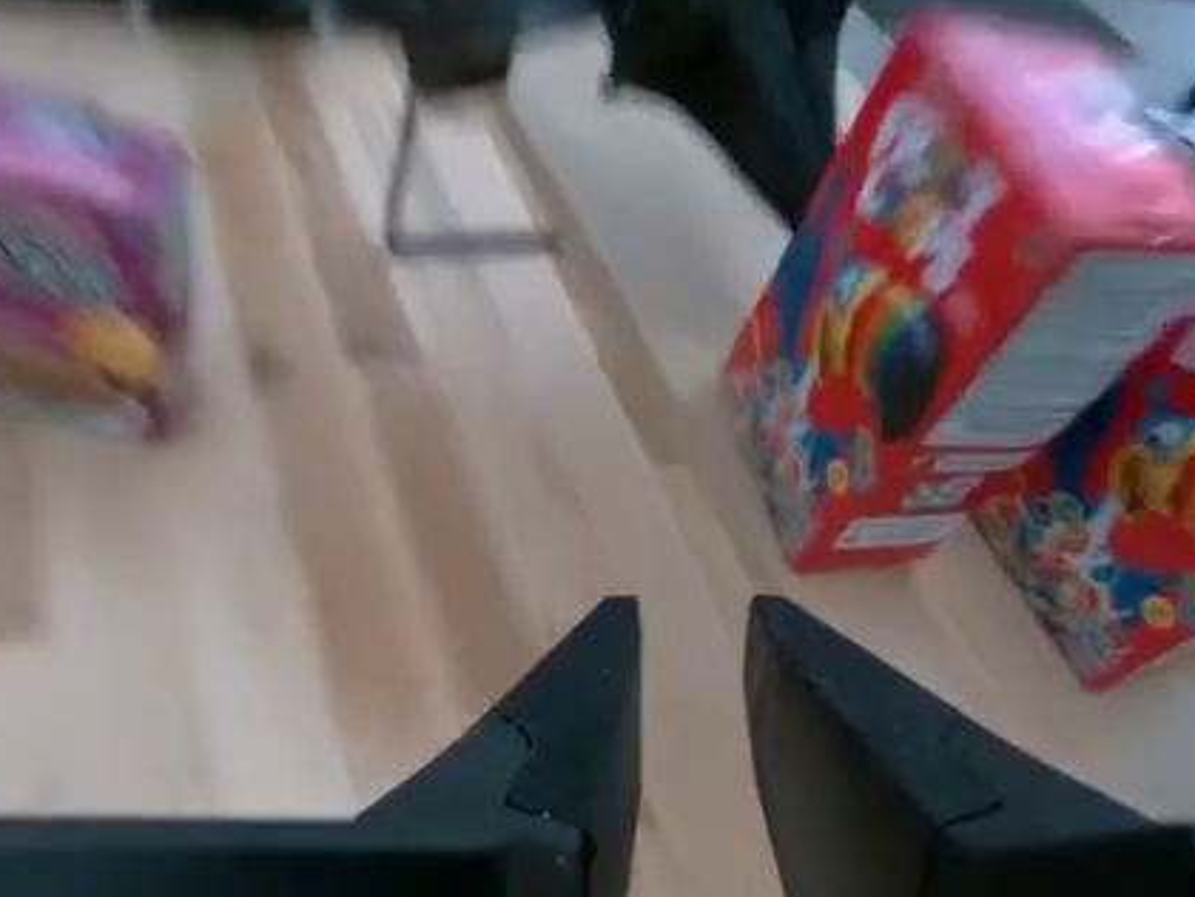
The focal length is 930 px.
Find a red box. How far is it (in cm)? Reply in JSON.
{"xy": [1011, 237], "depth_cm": 18.5}
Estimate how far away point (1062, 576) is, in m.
0.261
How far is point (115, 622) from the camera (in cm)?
33.7
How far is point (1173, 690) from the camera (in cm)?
27.0
